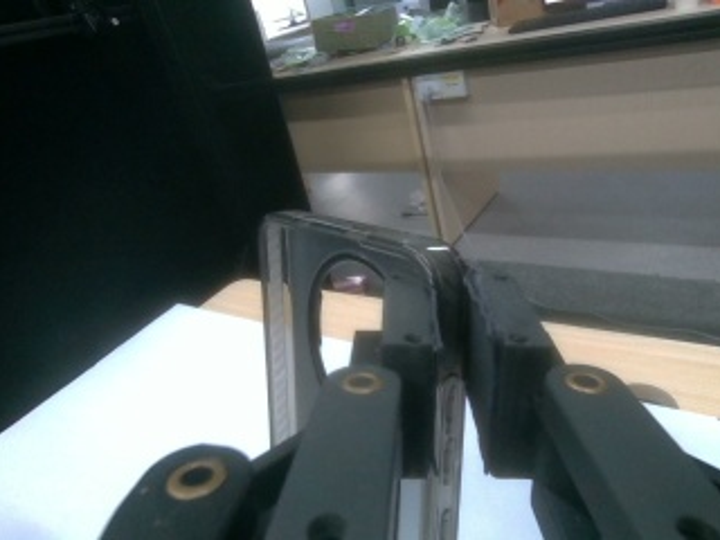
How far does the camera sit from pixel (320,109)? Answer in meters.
approx. 1.87 m
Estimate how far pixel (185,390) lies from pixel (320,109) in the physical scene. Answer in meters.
approx. 1.55 m
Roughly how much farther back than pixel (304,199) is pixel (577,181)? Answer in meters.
approx. 0.62 m
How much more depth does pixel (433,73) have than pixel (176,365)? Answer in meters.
approx. 0.93 m
